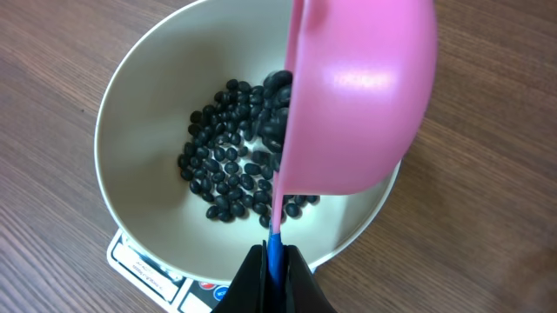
Question: From this vantage point, how far off is the spot at [388, 72] (millimetres)? Number only.
Answer: 69

Question: Looking at this photo, what's the depth of the spot at [211, 200] (millimetres)? Number only.
Answer: 203

Question: What depth would a depth sensor at the camera report for the spot at [174, 176] (millimetres)? Number only.
Answer: 205

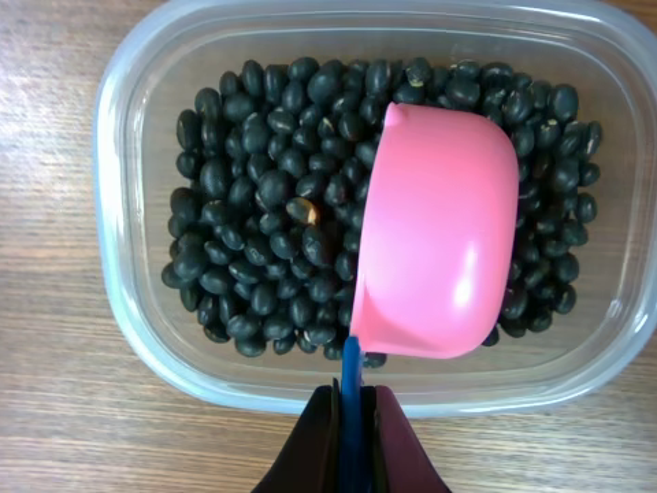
Question: From this vantage point, how far off is the spot at [586, 167] (millimetres)? Number only.
Answer: 138

Question: Looking at this photo, what's the depth of the spot at [345, 469] (millimetres)? Number only.
Answer: 74

Question: What depth would a depth sensor at the camera report for the spot at [214, 438] (millimetres)? Number only.
Answer: 218

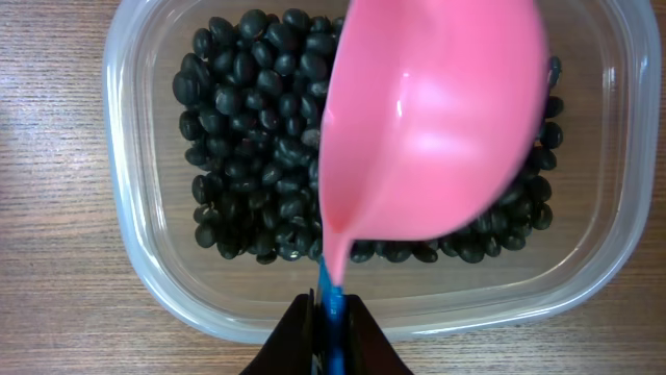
Question: From this vantage point, how far off is the spot at [510, 294] (millimetres)? Number only.
Answer: 185

Question: Looking at this photo, what's the depth of the spot at [602, 258] (millimetres)? Number only.
Answer: 106

Question: What depth would a depth sensor at the camera report for the spot at [364, 296] (millimetres)? Number only.
Answer: 179

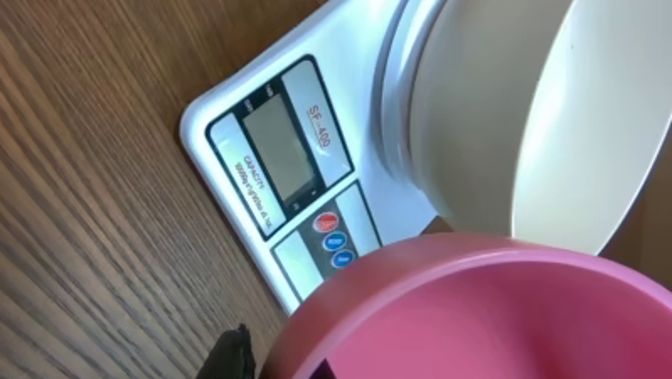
Question: From this vantage point, how far off is the spot at [248, 280] (millimetres)? Number only.
Answer: 271

Question: Looking at this photo, what's the depth of the spot at [179, 122] (millimetres)? Number only.
Answer: 212

Question: What depth would a depth sensor at the camera report for the spot at [642, 213] (millimetres)? Number only.
Answer: 707

